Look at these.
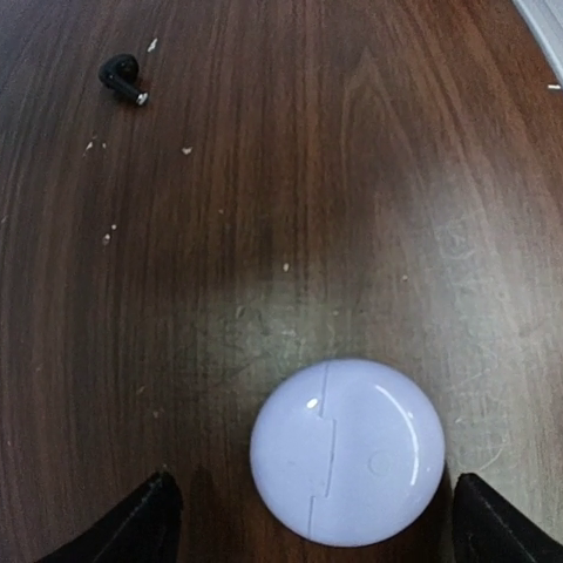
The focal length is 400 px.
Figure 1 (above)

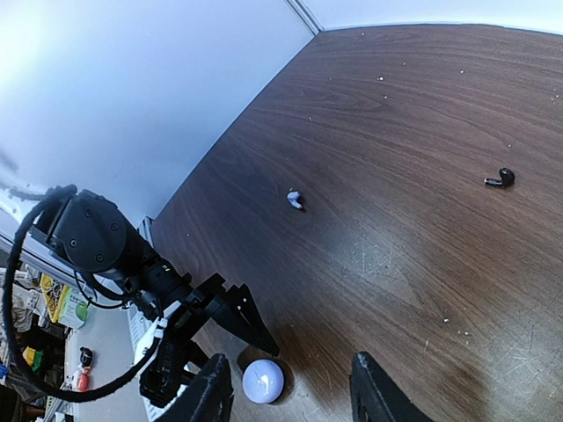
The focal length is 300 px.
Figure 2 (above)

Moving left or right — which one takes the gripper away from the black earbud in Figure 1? right
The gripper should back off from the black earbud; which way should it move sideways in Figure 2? left
